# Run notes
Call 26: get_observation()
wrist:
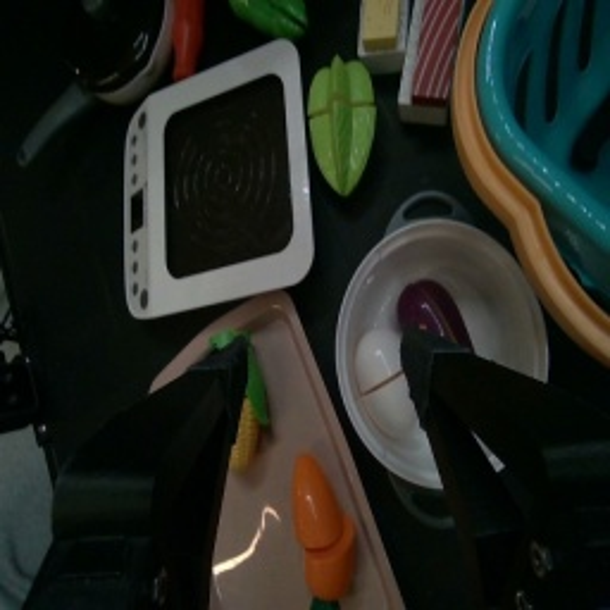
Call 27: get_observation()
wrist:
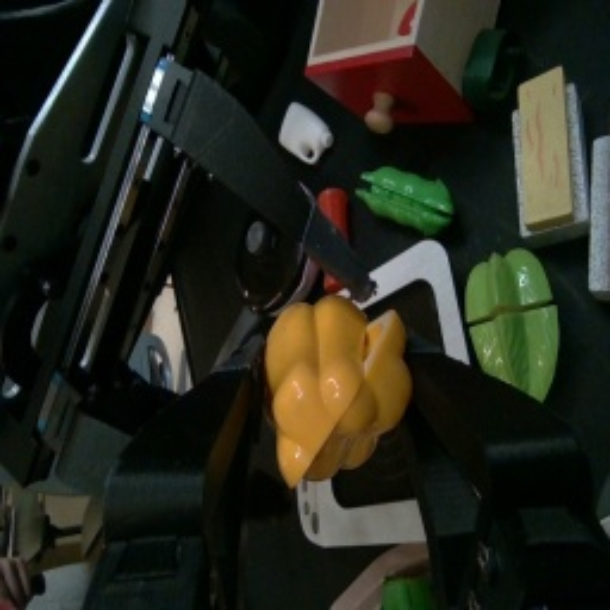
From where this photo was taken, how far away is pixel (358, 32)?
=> Its depth is about 345 millimetres.
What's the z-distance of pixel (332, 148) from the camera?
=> I'd say 404 millimetres.
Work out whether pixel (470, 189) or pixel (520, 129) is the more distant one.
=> Pixel (470, 189) sits farther back.
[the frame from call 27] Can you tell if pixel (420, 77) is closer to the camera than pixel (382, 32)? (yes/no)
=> yes
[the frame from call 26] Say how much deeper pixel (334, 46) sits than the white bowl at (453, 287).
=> 59 millimetres farther.
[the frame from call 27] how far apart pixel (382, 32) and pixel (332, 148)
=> Somewhere around 96 millimetres.
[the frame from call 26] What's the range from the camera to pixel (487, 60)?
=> That's 149 millimetres.
